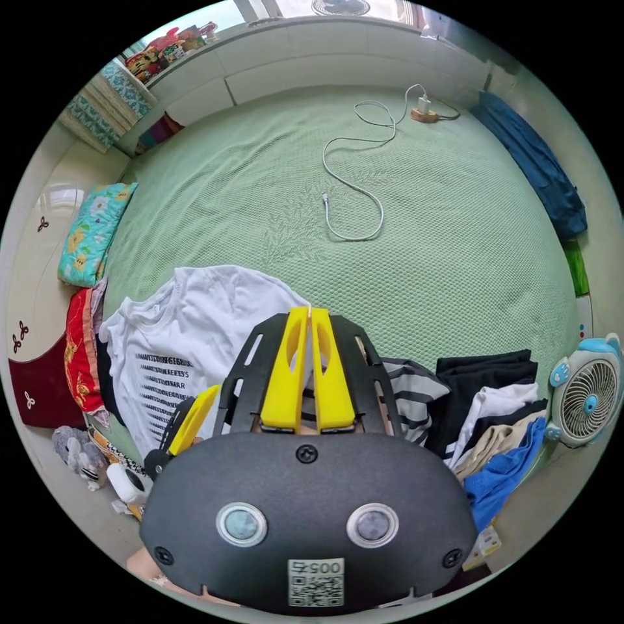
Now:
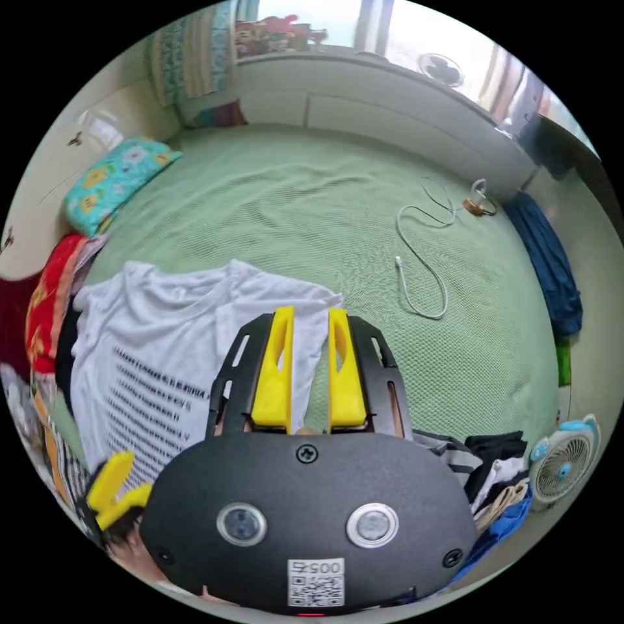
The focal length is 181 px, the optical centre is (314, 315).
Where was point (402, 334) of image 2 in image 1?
[328, 264]
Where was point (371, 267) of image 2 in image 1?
[298, 213]
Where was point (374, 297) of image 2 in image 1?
[300, 239]
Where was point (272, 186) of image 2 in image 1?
[209, 178]
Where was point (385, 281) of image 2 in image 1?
[312, 220]
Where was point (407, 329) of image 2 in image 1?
[336, 257]
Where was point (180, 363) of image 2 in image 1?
[175, 341]
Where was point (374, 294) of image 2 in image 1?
[300, 236]
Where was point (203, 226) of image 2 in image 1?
[166, 237]
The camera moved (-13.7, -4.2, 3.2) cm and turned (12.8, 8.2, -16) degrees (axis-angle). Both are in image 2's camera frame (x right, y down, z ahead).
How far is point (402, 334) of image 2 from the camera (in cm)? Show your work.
In image 1: (328, 264)
Lens distortion: too large to triangulate
Estimated depth ~ 25.7 cm
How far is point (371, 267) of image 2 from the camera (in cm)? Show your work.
In image 1: (298, 213)
Lens distortion: too large to triangulate
Estimated depth ~ 31.4 cm
